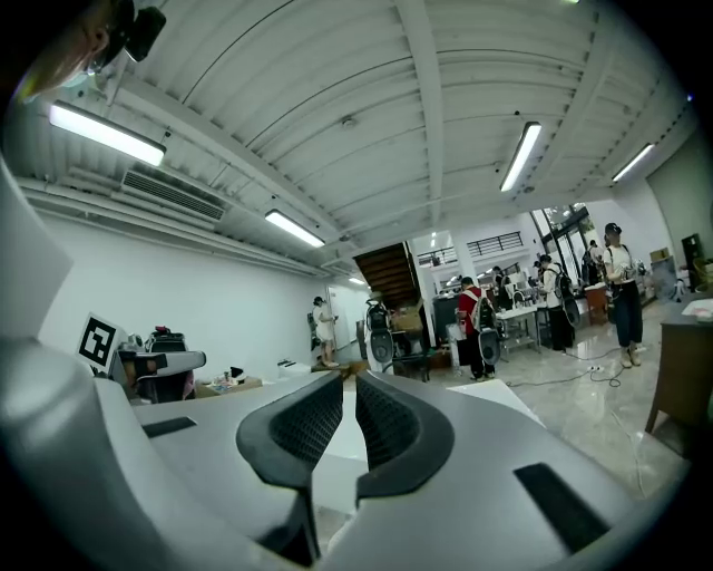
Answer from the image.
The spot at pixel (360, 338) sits 3.51 metres from the camera.
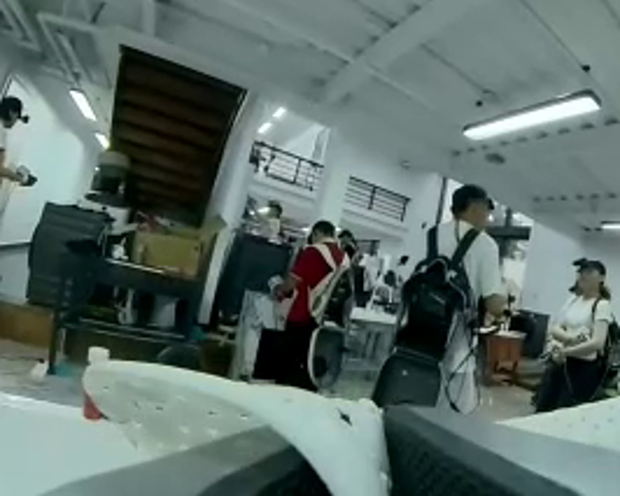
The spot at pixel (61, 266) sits 2.19 metres from the camera.
